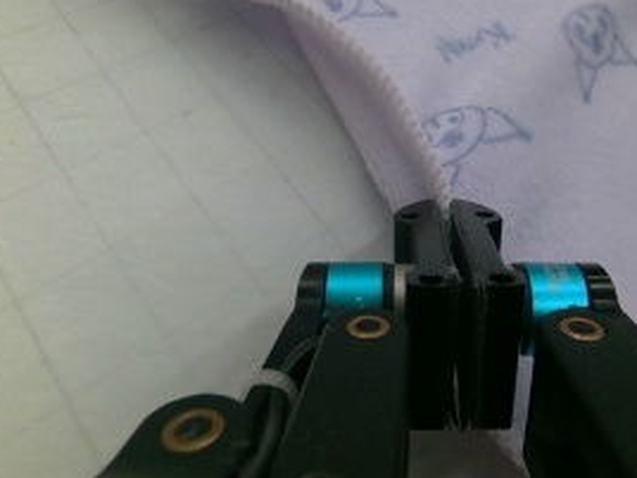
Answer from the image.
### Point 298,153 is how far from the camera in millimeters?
Maybe 130 millimetres.

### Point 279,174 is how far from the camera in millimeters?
Maybe 127 millimetres.

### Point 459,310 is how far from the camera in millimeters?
Maybe 81 millimetres.

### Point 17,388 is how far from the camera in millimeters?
Maybe 105 millimetres.

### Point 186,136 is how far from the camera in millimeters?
Maybe 132 millimetres.

